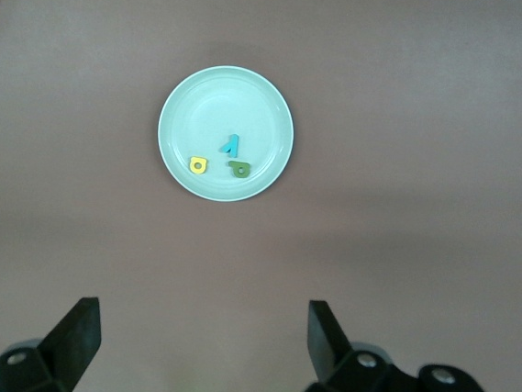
width check, the blue plate vs 500 millimetres: is it wider
Answer: no
distance from camera to the blue plate, in millimeters? Leave out the unit.
Answer: 542
